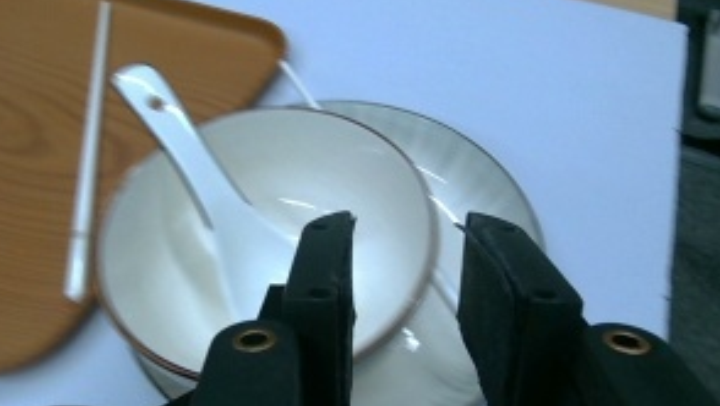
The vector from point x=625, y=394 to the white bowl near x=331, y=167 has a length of 175mm.
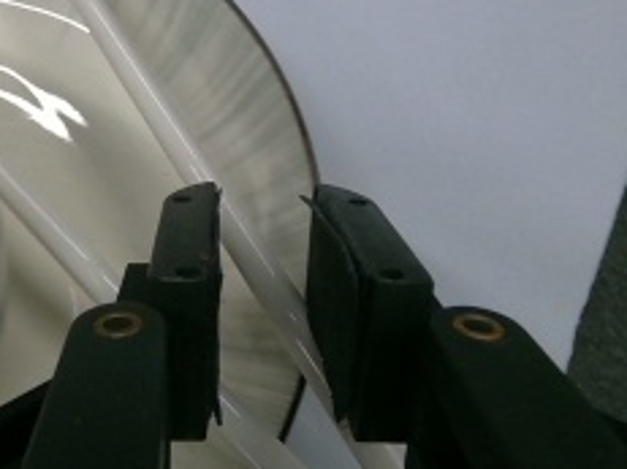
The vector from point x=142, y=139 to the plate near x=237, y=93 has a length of 28mm.
